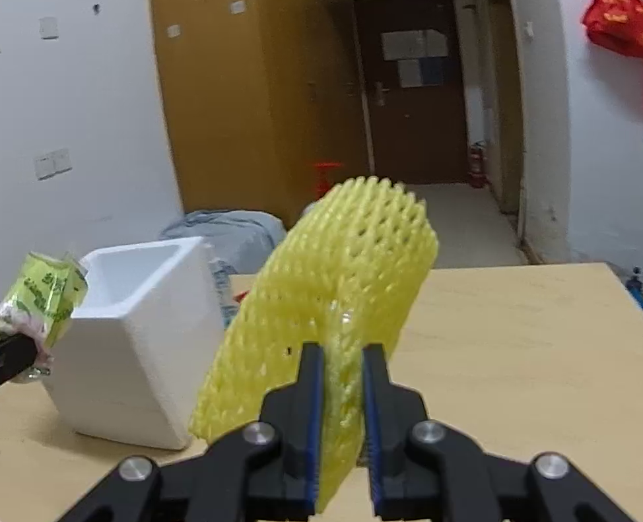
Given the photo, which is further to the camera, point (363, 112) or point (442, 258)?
point (363, 112)

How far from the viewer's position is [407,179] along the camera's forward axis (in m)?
4.18

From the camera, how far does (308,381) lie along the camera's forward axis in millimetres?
98

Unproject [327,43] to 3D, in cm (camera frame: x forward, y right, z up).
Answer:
(262.2, 2.6, 156.2)

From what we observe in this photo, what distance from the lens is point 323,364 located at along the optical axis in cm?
11.1

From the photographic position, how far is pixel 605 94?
120.9 cm

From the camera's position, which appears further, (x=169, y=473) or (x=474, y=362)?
(x=474, y=362)

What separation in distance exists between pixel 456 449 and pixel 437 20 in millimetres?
4295

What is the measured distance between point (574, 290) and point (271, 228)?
1474 millimetres

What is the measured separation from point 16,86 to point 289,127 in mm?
1300

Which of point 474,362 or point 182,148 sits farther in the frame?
point 182,148

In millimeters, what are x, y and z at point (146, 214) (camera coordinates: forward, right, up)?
(1757, -815, 213)

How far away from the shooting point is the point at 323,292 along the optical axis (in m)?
0.13

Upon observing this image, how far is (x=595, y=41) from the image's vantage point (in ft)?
3.62

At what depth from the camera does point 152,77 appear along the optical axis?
1.72 m

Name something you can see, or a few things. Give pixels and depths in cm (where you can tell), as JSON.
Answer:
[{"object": "bench", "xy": [539, 363], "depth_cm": 39.4}, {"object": "packet", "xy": [40, 303], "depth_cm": 17.7}, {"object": "yellow foam net", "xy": [334, 303]}, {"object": "foam box", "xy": [136, 350], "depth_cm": 30.8}]

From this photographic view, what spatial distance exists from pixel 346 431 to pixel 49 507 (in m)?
0.39

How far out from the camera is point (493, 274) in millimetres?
601
